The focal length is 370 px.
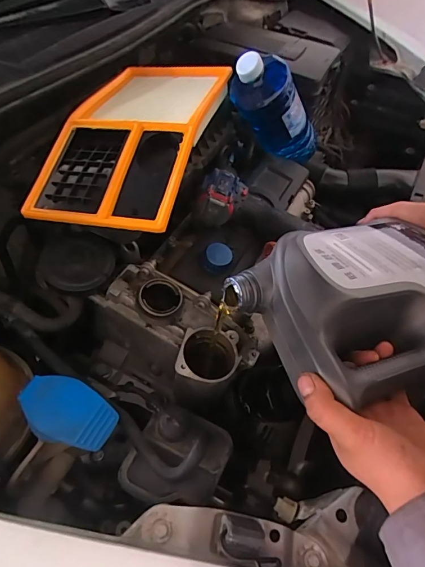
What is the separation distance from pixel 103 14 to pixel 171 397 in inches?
26.29

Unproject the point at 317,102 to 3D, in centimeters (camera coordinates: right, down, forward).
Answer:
(24.3, -41.6, 86.8)

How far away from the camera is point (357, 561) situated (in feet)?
1.104

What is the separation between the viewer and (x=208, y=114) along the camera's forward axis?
533mm

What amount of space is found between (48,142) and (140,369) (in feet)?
1.559

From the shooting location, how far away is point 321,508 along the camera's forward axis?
37.5 cm

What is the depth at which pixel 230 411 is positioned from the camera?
1.972 ft

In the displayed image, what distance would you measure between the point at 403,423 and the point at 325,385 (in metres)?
0.088

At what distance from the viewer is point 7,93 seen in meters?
0.506

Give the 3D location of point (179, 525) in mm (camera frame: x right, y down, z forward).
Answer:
(-28, 205, 313)

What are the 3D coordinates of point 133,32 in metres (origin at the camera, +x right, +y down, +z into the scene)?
(-0.136, -0.433, 0.659)

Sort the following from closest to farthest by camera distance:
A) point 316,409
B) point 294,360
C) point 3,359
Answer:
point 316,409 → point 294,360 → point 3,359

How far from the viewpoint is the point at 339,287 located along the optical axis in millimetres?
346

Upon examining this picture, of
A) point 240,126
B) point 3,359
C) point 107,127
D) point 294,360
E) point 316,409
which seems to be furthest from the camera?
point 240,126

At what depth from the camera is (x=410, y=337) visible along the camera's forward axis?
360mm

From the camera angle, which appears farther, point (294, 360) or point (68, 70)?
point (68, 70)

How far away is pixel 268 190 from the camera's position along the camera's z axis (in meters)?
0.675

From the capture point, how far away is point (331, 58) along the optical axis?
0.875 meters

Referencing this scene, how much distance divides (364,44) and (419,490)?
1118mm

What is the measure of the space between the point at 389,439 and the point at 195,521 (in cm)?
17.8

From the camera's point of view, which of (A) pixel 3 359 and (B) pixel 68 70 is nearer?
(A) pixel 3 359

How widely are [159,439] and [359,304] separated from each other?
0.252 m

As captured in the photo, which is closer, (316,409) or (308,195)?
(316,409)
